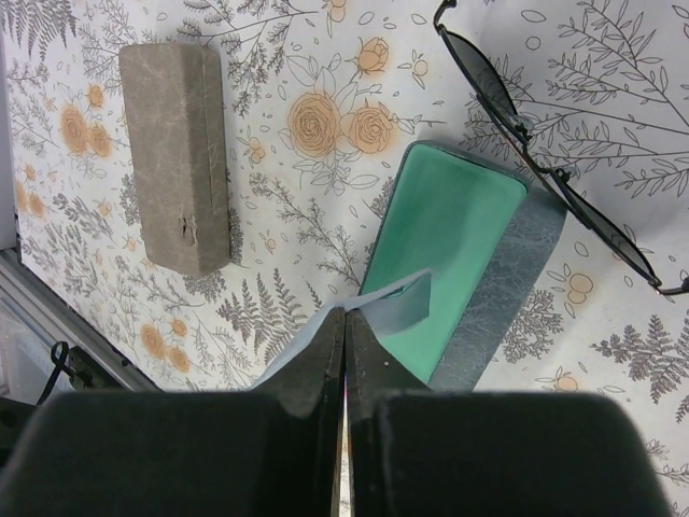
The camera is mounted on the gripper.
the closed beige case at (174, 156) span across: 7.2 cm
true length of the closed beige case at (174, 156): 15.9 cm
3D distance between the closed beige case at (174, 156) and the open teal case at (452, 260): 20.3 cm
